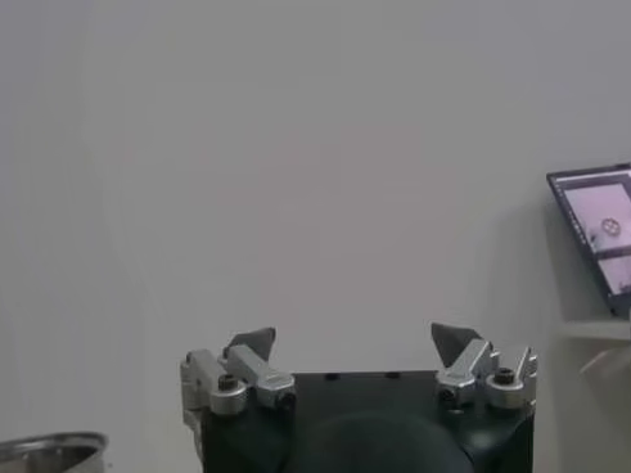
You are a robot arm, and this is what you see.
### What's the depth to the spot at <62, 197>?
0.675 meters

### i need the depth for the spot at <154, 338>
0.648 meters

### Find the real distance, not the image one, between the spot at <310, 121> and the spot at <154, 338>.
0.420 meters

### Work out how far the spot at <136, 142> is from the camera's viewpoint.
0.691 meters

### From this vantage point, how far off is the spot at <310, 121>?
0.709 meters

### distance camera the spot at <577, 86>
0.751 meters

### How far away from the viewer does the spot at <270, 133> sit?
0.703 meters

